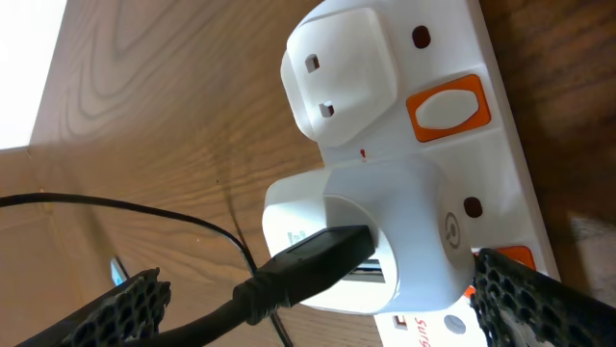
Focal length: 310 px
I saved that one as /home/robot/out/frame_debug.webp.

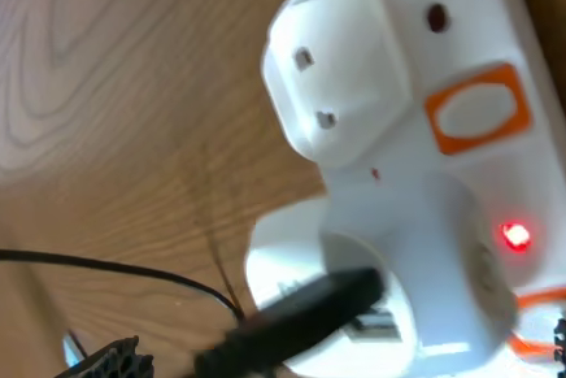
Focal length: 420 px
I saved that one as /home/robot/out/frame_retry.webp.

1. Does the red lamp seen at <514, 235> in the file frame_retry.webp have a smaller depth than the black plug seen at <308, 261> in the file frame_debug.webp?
nope
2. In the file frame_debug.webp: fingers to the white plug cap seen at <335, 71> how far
7.3 cm
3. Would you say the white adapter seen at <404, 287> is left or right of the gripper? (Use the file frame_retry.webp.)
right
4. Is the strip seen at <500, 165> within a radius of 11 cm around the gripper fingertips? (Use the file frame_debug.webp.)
yep
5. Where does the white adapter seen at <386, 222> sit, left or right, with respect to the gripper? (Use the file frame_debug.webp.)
right
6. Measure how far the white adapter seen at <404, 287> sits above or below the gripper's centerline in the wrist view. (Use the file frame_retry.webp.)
2.3 cm up
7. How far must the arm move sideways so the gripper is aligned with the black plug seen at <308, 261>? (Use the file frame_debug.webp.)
0.1 cm right
